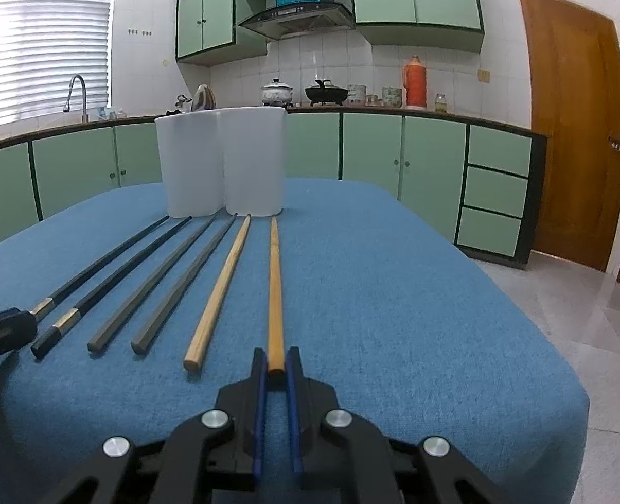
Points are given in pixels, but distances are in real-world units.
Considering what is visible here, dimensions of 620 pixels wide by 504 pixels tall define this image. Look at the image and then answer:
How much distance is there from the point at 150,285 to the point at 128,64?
2490 millimetres

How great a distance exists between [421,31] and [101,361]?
7.059ft

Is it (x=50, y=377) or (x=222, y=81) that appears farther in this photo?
(x=222, y=81)

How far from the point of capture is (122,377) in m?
0.109

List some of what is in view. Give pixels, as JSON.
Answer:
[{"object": "tiled floor", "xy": [609, 316]}]

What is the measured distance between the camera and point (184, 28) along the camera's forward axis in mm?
2017

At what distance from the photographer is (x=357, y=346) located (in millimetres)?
141

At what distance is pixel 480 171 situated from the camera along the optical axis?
4.906 ft

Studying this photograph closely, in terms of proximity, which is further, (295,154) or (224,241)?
(295,154)

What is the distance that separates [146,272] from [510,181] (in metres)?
1.765

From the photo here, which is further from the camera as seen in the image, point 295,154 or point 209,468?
point 295,154

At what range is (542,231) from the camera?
184.1 centimetres

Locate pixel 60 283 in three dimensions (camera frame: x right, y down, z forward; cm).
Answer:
(-18.5, 2.0, 18.2)

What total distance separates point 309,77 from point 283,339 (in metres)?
2.526

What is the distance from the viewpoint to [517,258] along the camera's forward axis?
1.528 metres

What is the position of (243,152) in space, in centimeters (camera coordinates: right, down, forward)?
(-7.0, -10.8, 32.6)

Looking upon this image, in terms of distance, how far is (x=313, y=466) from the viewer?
6.0cm

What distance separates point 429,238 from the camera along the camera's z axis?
300 mm
